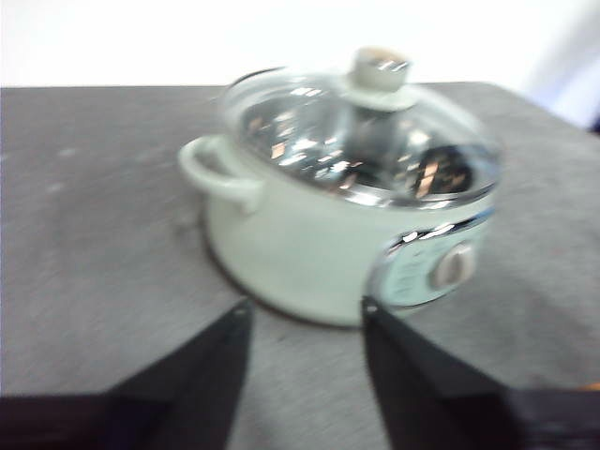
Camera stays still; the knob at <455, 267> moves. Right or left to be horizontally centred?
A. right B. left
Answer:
B. left
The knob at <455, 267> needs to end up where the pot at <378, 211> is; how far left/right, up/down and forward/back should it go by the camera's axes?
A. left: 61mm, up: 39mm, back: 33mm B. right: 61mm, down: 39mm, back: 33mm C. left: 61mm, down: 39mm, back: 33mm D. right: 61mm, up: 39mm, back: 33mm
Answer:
A. left: 61mm, up: 39mm, back: 33mm
